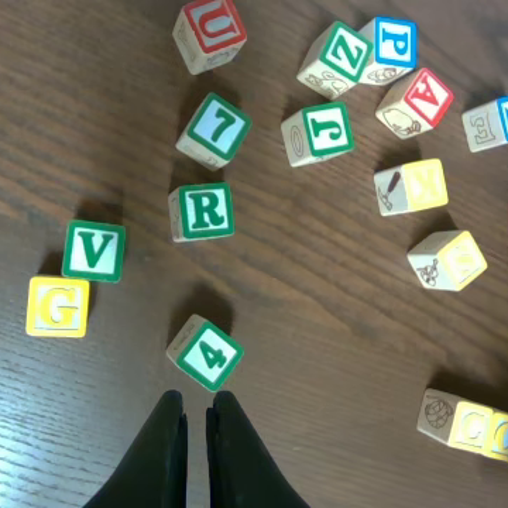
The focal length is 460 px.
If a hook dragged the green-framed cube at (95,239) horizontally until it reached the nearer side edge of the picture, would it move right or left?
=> left
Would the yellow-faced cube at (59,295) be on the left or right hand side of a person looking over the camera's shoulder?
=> left
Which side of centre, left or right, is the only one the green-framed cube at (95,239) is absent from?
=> right
